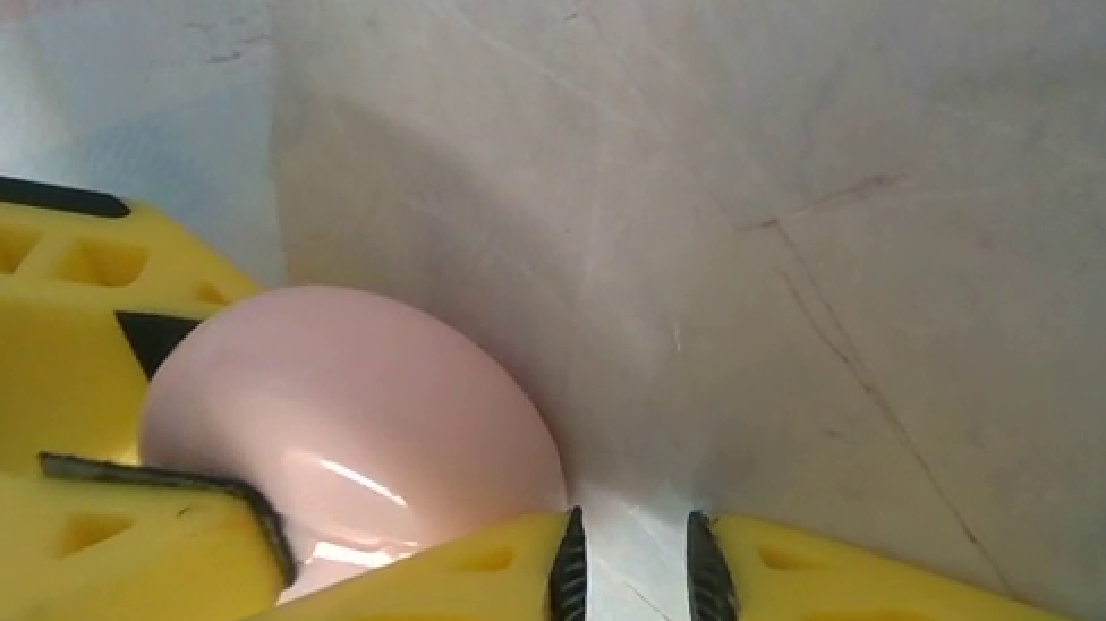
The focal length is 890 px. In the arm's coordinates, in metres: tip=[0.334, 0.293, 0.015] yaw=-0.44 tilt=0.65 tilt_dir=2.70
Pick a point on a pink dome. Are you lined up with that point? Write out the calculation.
Pink dome: at (338, 431)
Where the gripper would land, going straight down: (662, 528)
Offset right in the picture ≈ -0.022 m
Offset up in the picture ≈ 0.017 m
Picture right, in the arm's axes = (cos(yaw), sin(yaw)) = (cos(-0.44), sin(-0.44)) = (0.905, -0.426)
Picture up, in the arm's axes = (-sin(yaw), cos(yaw)) = (0.426, 0.905)
Move = offset right · picture right + offset up · picture up = -0.022 · (0.905, -0.426) + 0.017 · (0.426, 0.905) = (-0.013, 0.025) m
New position = tip + move = (0.334, 0.293) + (-0.013, 0.025) = (0.321, 0.318) m
Length of the move = √((-0.013)² + 0.025²) = 0.028 m
Lined up (within 0.02 m)? 0.028 ≥ 0.02, so no
